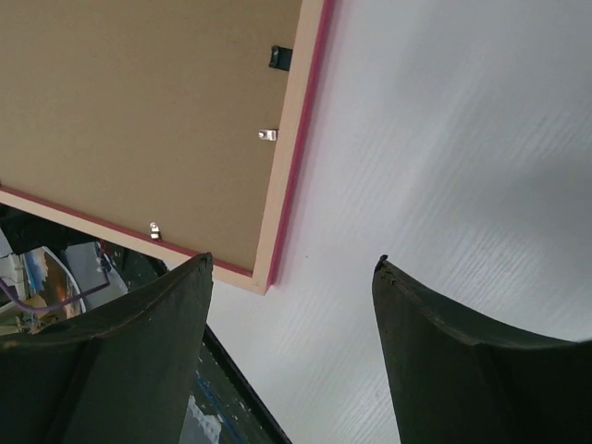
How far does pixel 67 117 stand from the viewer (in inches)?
14.09

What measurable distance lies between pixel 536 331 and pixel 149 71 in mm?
343

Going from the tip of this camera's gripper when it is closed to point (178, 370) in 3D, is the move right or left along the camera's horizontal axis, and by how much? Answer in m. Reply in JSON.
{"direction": "left", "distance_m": 0.033}

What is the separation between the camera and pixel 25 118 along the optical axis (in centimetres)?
37.3

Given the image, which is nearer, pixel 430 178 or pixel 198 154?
pixel 430 178

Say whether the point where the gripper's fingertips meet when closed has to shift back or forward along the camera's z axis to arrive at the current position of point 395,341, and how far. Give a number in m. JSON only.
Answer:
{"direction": "back", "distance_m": 0.035}

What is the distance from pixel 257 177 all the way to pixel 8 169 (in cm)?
30.2

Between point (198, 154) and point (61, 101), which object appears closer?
point (198, 154)

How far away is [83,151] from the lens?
1.185ft

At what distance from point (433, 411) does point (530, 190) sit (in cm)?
13.4

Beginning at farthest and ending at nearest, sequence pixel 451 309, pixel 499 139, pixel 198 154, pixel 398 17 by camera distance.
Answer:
pixel 198 154 → pixel 398 17 → pixel 499 139 → pixel 451 309

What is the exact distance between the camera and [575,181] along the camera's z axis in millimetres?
160

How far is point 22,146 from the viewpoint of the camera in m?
0.383

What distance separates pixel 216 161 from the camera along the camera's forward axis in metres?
0.315

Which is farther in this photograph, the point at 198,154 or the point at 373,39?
the point at 198,154

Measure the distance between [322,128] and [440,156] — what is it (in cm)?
8.7

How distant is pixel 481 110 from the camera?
7.14 inches

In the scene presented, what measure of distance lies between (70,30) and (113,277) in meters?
0.438

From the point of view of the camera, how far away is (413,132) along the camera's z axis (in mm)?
209

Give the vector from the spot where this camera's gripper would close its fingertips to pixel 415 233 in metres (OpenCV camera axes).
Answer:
(0.074, -0.011, 0.069)

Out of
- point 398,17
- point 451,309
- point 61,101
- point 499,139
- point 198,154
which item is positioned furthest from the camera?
point 61,101

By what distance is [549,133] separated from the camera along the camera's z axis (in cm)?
16.3

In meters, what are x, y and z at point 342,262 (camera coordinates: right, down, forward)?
(0.033, 0.029, 0.262)

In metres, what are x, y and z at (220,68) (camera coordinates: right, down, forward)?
(-0.062, -0.124, 0.293)

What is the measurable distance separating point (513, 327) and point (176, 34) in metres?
0.323

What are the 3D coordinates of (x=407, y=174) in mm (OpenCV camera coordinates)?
(66, -28, 216)

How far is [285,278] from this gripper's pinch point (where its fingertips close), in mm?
165
